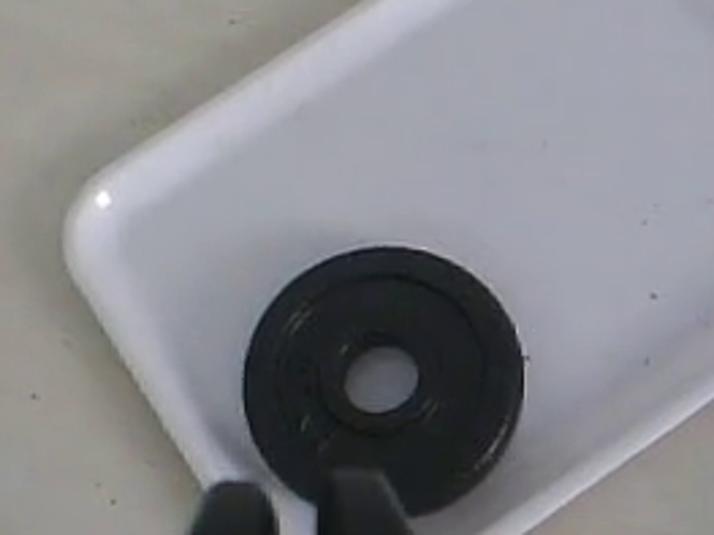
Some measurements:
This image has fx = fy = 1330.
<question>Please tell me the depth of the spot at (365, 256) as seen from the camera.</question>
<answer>Looks like 0.473 metres.</answer>
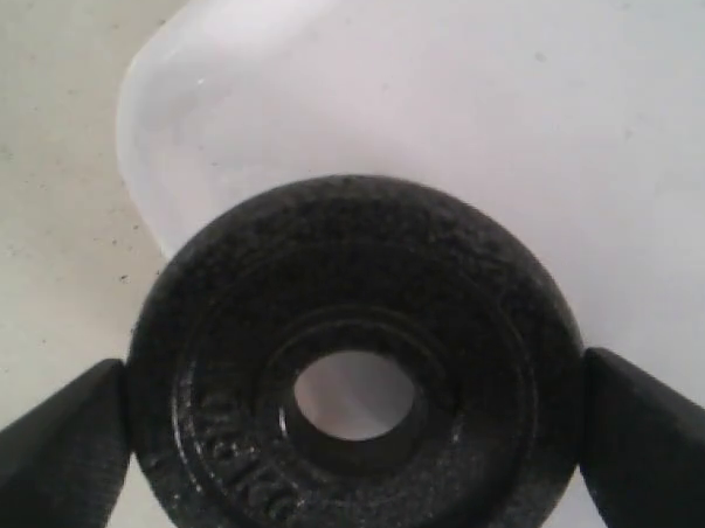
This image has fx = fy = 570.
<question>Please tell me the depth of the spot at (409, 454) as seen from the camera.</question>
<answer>Looks like 0.110 metres.</answer>
